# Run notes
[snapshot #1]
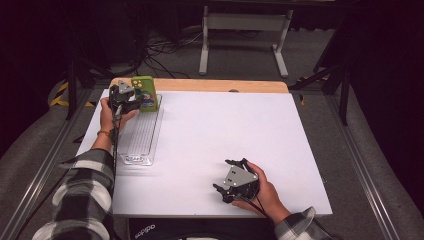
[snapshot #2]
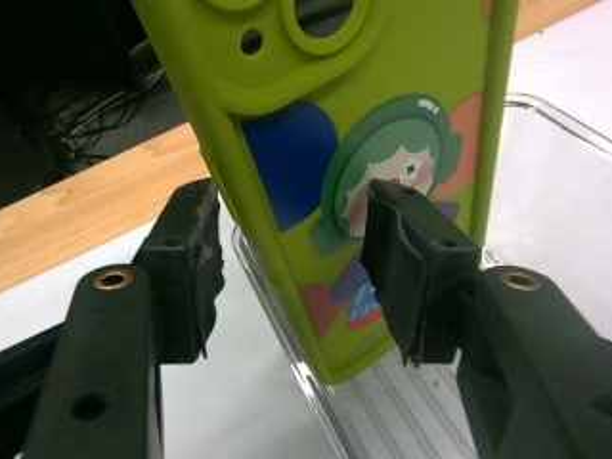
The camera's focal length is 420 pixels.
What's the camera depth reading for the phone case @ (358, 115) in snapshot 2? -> 9.1 cm.
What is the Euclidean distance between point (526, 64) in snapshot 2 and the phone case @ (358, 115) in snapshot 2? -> 21.8 cm.
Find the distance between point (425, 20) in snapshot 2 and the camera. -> 8.7 cm.
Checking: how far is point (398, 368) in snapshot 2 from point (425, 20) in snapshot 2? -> 11.7 cm.
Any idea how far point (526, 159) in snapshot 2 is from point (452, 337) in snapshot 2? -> 16.5 cm.
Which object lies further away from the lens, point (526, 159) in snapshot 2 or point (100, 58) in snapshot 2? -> Point (100, 58) in snapshot 2.
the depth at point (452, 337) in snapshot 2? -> 7.9 cm.
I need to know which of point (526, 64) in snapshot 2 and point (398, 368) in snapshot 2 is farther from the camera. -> Point (526, 64) in snapshot 2.
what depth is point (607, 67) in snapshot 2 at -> 24.7 cm.
